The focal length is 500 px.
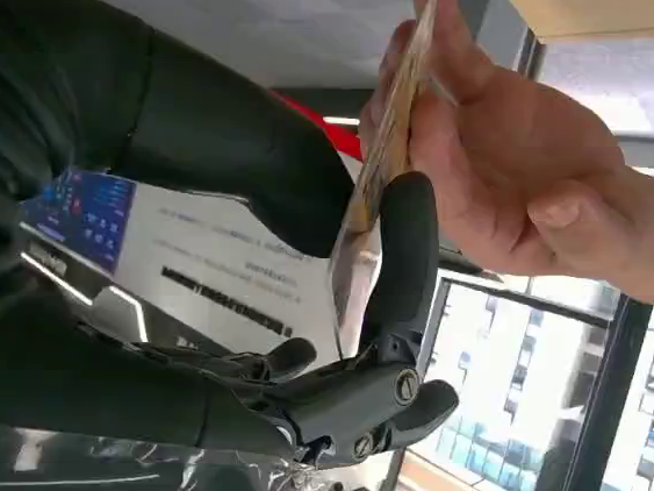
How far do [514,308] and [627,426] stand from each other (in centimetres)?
108.4

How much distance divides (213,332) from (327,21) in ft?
8.812

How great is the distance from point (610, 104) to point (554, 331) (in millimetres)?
1654

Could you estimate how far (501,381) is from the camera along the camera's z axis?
144.03 inches

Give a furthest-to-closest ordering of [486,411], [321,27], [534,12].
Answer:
[486,411], [321,27], [534,12]

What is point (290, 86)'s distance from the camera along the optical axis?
4011 millimetres

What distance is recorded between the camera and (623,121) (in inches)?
105.40

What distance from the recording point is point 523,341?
358.8 cm

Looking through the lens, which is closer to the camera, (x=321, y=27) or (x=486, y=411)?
(x=321, y=27)

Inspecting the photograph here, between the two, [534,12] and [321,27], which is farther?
[321,27]

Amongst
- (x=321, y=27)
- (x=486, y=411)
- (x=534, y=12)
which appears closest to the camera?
(x=534, y=12)

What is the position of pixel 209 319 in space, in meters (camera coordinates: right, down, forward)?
(-0.983, 0.629, 4.344)

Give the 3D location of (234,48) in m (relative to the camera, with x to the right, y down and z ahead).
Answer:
(-0.620, -1.335, 3.510)

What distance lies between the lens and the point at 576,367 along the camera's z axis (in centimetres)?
331.9

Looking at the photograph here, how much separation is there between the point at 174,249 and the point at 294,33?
264.0cm

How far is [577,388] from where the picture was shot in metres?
3.293

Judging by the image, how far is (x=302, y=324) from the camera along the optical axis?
363.0cm

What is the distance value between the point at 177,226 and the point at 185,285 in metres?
0.613

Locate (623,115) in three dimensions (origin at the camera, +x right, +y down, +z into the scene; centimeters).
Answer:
(160.9, -70.6, 260.7)

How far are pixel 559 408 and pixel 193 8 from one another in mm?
3488

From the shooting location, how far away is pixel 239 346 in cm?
403.6

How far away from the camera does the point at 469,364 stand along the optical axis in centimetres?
383.2
